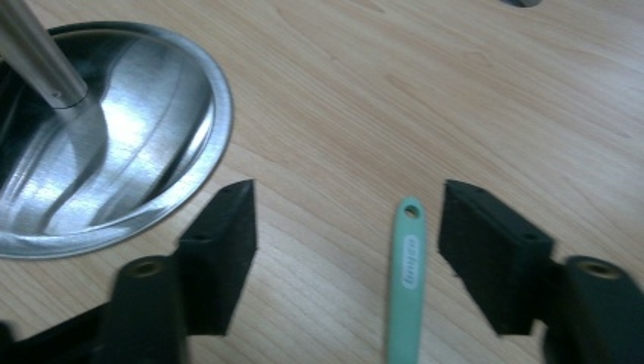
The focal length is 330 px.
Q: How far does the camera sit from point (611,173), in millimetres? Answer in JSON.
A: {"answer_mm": 189}
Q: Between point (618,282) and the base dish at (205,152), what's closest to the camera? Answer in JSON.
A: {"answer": "point (618,282)"}
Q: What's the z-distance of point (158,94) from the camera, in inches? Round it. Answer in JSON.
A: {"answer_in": 7}
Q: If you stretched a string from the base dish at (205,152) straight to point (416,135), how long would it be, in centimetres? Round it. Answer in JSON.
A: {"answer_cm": 12}
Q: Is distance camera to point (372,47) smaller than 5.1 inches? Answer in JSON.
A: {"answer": false}
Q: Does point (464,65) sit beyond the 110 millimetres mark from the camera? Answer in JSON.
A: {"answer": true}
